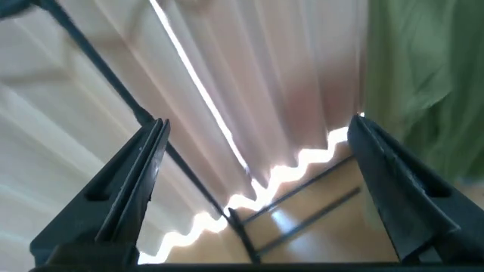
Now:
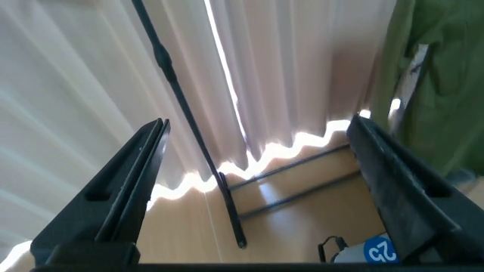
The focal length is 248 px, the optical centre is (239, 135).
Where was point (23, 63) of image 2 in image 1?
[12, 146]
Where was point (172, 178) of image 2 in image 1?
[181, 222]
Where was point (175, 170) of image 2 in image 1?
[183, 213]
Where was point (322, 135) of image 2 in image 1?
[325, 148]
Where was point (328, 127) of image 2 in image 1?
[329, 139]
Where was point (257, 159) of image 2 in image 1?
[265, 187]
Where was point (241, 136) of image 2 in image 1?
[242, 167]
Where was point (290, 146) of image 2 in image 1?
[296, 165]
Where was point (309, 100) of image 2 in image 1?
[303, 119]
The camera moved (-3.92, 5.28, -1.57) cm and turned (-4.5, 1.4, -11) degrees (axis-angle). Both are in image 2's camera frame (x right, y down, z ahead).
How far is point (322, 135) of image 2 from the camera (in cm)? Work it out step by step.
In image 1: (325, 148)
Lens distortion: small
Corrected for the turn = (325, 148) rotated by (4.5, -1.4, 11) degrees = (316, 144)
Shift in y = 144 - 135 = 9 px, too small to triangulate
Depth by eye ~ 125.6 cm
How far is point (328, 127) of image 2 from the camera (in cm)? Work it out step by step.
In image 1: (329, 139)
Lens distortion: small
Corrected for the turn = (329, 139) rotated by (4.5, -1.4, 11) degrees = (322, 136)
Shift in y = 136 - 127 = 9 px, too small to triangulate
Depth by eye ~ 124.7 cm
